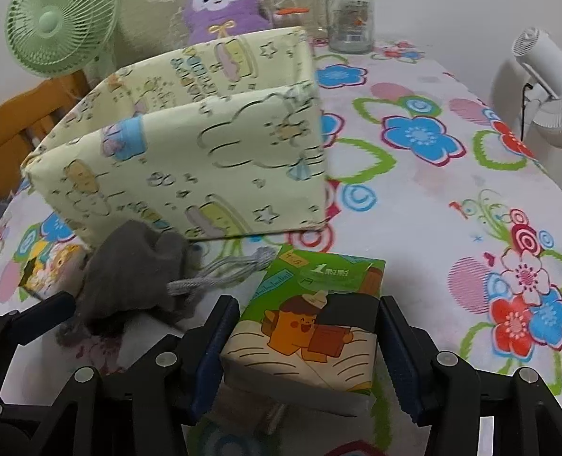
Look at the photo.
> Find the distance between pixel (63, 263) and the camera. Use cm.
Roughly 17.7 centimeters
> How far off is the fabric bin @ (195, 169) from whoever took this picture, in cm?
Roughly 14.4 centimeters
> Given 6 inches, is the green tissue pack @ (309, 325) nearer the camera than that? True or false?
True
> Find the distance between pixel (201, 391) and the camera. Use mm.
Roughly 70 millimeters
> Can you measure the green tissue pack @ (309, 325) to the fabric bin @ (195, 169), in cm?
Roughly 9.6 centimeters
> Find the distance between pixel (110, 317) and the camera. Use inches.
Roughly 5.5 inches
